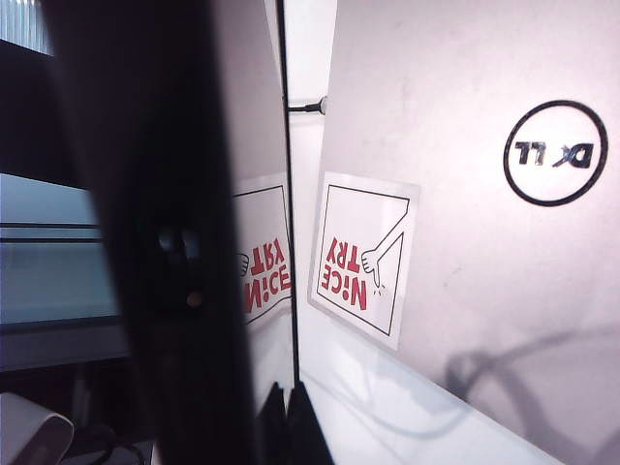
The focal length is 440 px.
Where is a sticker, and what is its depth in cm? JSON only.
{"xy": [366, 215], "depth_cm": 26.2}
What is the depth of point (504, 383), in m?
0.185
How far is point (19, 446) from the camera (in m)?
0.134
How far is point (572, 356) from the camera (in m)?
0.161
